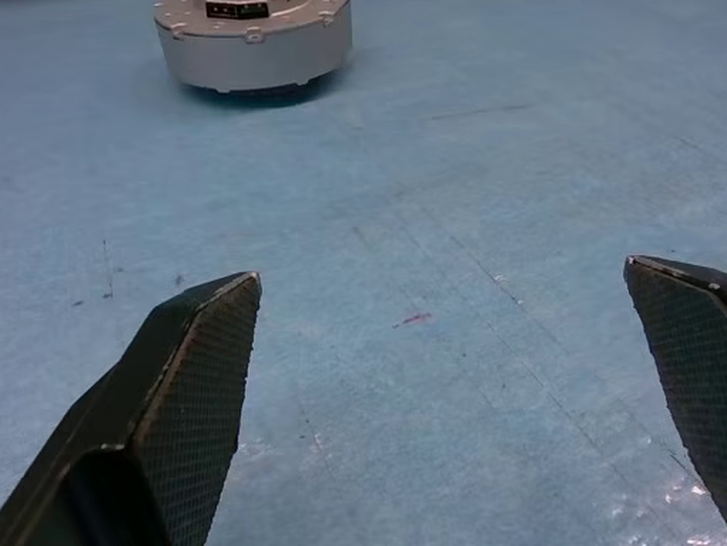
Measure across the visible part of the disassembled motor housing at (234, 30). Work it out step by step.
True span ≈ 8.8 cm
Endpoints: (160, 37), (350, 20)
Apparent span = √((350 − 160)² + (37 − 20)²) = 191 px
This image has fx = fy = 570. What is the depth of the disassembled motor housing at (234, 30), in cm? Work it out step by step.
Distance from the camera = focal length × true span ÷ apparent span = 570 × 8.8 ÷ 191 = 26.3 cm
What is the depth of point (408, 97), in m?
0.268
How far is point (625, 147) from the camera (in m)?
0.232
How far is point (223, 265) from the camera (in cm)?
17.7
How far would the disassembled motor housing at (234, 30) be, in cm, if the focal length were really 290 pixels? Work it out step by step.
Distance from the camera = focal length × true span ÷ apparent span = 290 × 8.8 ÷ 191 = 13.4 cm
